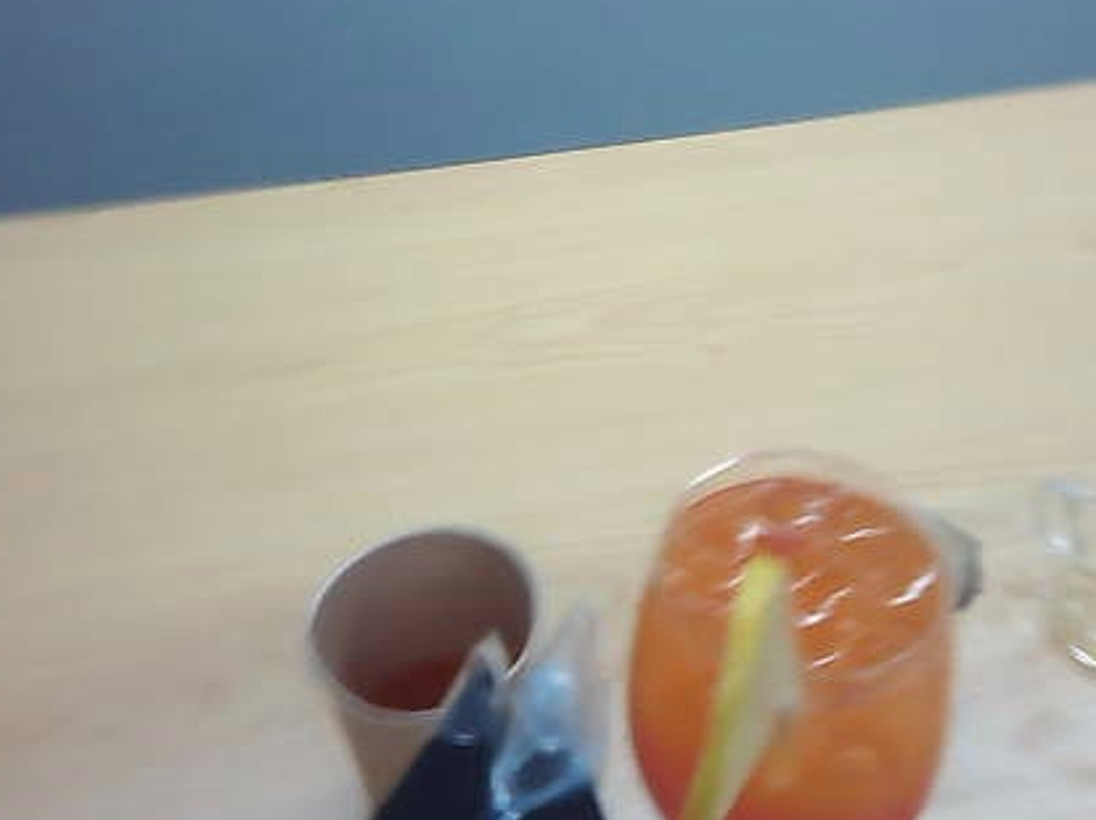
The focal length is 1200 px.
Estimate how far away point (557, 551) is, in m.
0.528
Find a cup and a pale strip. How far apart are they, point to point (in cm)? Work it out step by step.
Cup: at (403, 620), depth: about 42.1 cm
Pale strip: at (750, 702), depth: about 24.1 cm
Gap in the image plane: about 11.0 cm
Depth gap = 42.1 - 24.1 = 18.0 cm
Straight-line distance = sqrt(gap in the image plane^2 + depth gap^2) = sqrt(11.0^2 + 18.0^2) = 21.1 cm
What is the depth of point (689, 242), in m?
0.732
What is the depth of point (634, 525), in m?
0.542
